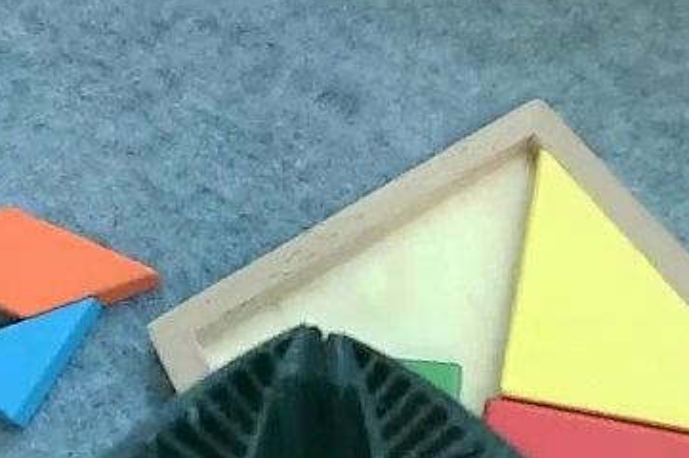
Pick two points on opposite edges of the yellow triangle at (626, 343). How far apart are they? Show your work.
True size ~ 4.0 cm
Endpoints: (561, 404), (679, 295)
Apparent size = sqrt((679 - 561)**2 + (404 - 295)**2) = 161 px
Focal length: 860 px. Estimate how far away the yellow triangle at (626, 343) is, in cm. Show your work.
Depth = focal length * true size / apparent size = 860 * 4.0 / 161 = 21.4 cm
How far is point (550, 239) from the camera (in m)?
0.217
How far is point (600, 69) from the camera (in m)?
0.254
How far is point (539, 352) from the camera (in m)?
0.202
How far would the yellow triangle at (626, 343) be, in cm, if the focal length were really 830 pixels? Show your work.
Depth = focal length * true size / apparent size = 830 * 4.0 / 161 = 20.6 cm
